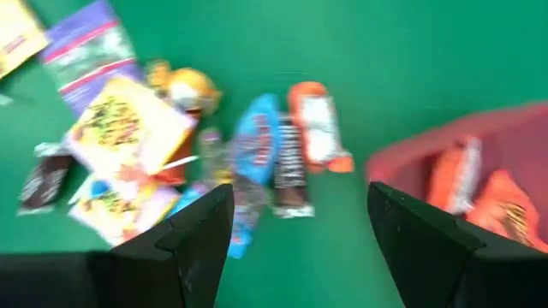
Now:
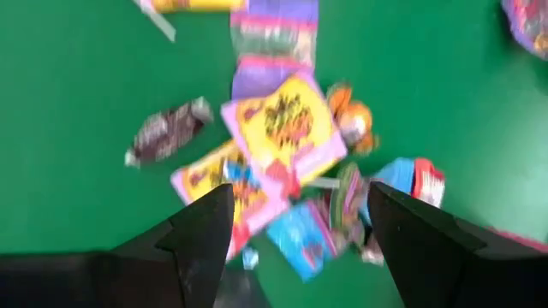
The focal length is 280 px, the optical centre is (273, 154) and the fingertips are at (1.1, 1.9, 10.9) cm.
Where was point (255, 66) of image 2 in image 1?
[77, 89]
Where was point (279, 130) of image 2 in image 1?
[109, 136]
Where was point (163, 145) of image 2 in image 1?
[45, 190]
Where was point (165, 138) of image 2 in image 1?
[44, 184]
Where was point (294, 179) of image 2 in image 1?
[143, 171]
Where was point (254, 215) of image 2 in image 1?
[142, 215]
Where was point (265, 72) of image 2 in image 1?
[87, 89]
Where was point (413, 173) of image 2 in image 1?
[285, 104]
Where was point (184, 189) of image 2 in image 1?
[83, 216]
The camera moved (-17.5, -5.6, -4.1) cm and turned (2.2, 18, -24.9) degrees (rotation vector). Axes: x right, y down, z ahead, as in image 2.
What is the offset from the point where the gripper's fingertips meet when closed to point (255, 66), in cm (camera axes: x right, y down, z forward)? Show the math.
In image 1: (77, 89)
Lens distortion: small
Without the rotation = (77, 89) rotated by (-2.2, -18, 24.9) degrees = (-23, -40)
Shift in x = -23 - 255 = -278 px
Pixels from centre = -23 - 273 = -296 px
Depth = (focal length × move right - pixels from centre × move ahead) / shift = (280 × (-17.5) - (-296) × (-4.1)) / (-278) = (-4900 - 1213.6) / (-278) = -6113.6 / (-278) = 22.0 cm
Right of the camera = (x - centre x) × depth / focal length = (255 - 273) × 22.0 / 280 = -1.4 cm
Down from the camera = (y - centre y) × depth / focal length = (66 - 154) × 22.0 / 280 = -6.9 cm
Offset = (right, down, depth) - fingertips = (-1.4, -6.9, 22.0) - (1.1, 1.9, 10.9) = (-2.5, -8.8, 11.1) cm
Would closing now pinch that exact spot? no
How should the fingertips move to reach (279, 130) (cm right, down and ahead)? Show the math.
In image 1: (109, 136)
Lens distortion: small
Without the rotation = (109, 136) rotated by (-2.2, -18, 24.9) degrees = (-6, 35)
Shift in x = -6 - 279 = -285 px
Pixels from centre = -6 - 273 = -279 px
Depth = (focal length × move right - pixels from centre × move ahead) / shift = (280 × (-17.5) - (-279) × (-4.1)) / (-285) = (-4900 - 1143.9) / (-285) = -6043.9 / (-285) = 21.2 cm
Right of the camera = (x - centre x) × depth / focal length = (279 - 273) × 21.2 / 280 = 0.5 cm
Down from the camera = (y - centre y) × depth / focal length = (130 - 154) × 21.2 / 280 = -1.8 cm
Offset = (right, down, depth) - fingertips = (0.5, -1.8, 21.2) - (1.1, 1.9, 10.9) = (-0.6, -3.7, 10.3) cm
Would closing now pinch that exact spot? no
